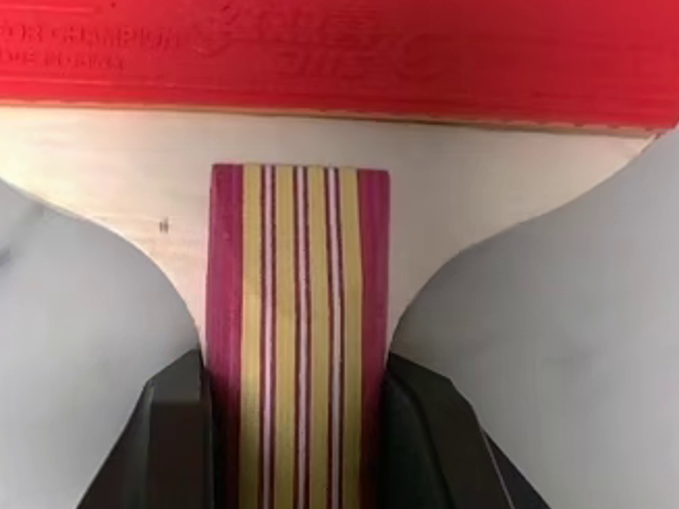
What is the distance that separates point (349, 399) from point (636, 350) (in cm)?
6.4

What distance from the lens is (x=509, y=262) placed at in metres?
0.156

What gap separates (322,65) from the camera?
0.408 ft

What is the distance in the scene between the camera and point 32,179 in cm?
12.3

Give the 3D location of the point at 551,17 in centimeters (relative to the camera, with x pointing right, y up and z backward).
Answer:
(3.1, 3.5, -12.9)

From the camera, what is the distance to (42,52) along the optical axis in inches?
4.70

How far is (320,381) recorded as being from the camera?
122 mm

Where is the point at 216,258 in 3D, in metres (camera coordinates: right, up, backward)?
(-0.018, -0.001, -0.122)

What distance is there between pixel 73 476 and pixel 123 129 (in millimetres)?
63

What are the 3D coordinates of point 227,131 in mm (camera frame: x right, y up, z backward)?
(-17, 18, -123)

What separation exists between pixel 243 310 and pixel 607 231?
0.247 ft

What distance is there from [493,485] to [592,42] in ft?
0.230

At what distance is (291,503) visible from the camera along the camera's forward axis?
120 millimetres

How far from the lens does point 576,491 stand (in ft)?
0.508

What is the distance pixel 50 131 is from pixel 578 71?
0.266 feet

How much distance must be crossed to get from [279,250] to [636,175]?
0.077m

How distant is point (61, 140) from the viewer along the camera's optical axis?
12.2 cm

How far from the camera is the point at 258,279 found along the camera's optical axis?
0.398 ft
